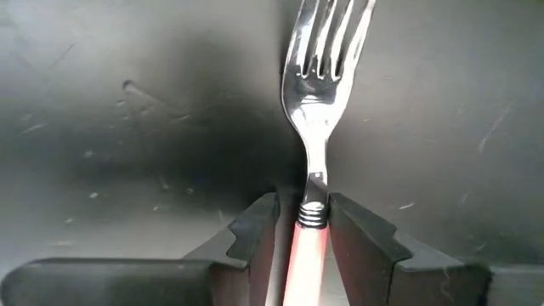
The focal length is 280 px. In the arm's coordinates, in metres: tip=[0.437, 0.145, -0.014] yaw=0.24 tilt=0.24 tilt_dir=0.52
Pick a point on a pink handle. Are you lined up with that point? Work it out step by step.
Pink handle: at (308, 247)
Spot straight below the gripper: (299, 203)
Gap right in the picture ≈ -0.002 m
Gap up in the picture ≈ -0.008 m
Picture right, in the arm's axes = (cos(yaw), sin(yaw)) = (cos(0.24), sin(0.24)) = (0.971, 0.238)
Picture up, in the arm's axes = (-sin(yaw), cos(yaw)) = (-0.238, 0.971)
Move = gap right × picture right + gap up × picture up = -0.002 × (0.971, 0.238) + (-0.008) × (-0.238, 0.971) = (0.000, -0.008) m
New position = tip + move = (0.437, 0.145) + (0.000, -0.008) = (0.437, 0.137) m
Distance to move = √(0.000² + (-0.008)²) = 0.008 m
Lined up (within 0.02 m)? 0.008 < 0.02, so yes
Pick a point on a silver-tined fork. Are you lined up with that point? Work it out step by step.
Silver-tined fork: at (316, 85)
Spot straight below the gripper: (299, 203)
Gap right in the picture ≈ 0.000 m
Gap up in the picture ≈ 0.046 m
Picture right, in the arm's axes = (cos(yaw), sin(yaw)) = (cos(0.24), sin(0.24)) = (0.971, 0.238)
Picture up, in the arm's axes = (-sin(yaw), cos(yaw)) = (-0.238, 0.971)
Move = gap right × picture right + gap up × picture up = 0.000 × (0.971, 0.238) + 0.046 × (-0.238, 0.971) = (-0.011, 0.045) m
New position = tip + move = (0.437, 0.145) + (-0.011, 0.045) = (0.426, 0.190) m
Distance to move = √((-0.011)² + 0.045²) = 0.046 m
Lined up (within 0.02 m)? 0.046 ≥ 0.02, so no
